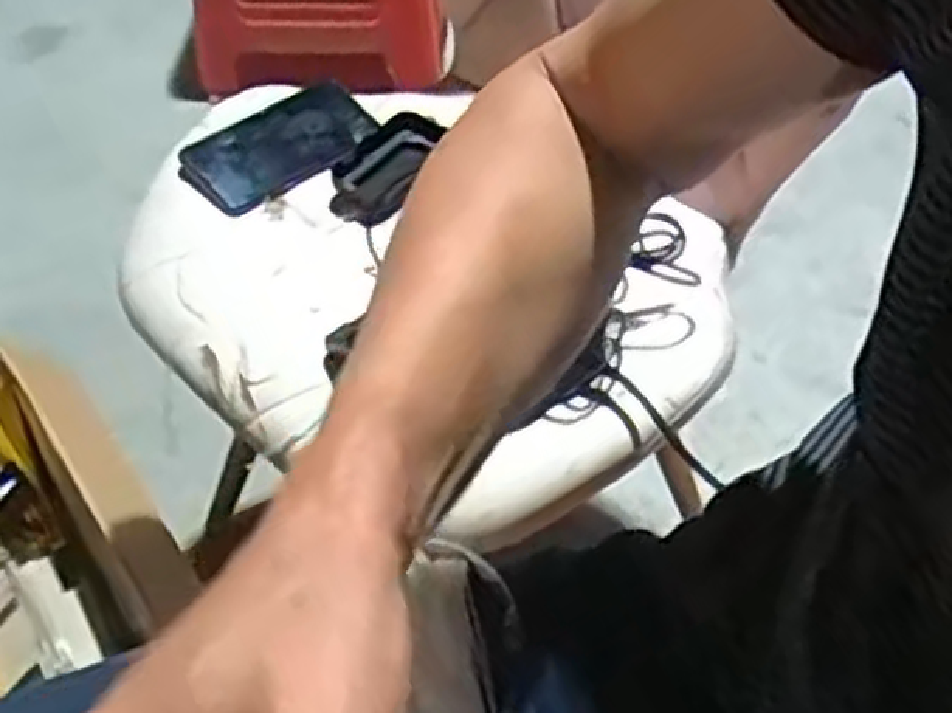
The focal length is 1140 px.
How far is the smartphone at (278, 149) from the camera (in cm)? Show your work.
Edge pixels: (195, 190), (361, 106)
Actual span across the view ≈ 15.1 cm
Span in the image = √((361 - 195)² + (190 - 106)²) = 186 px
Distance from the camera = focal length × actual span / span in the image = 1140 × 15.1 / 186 = 92.5 cm
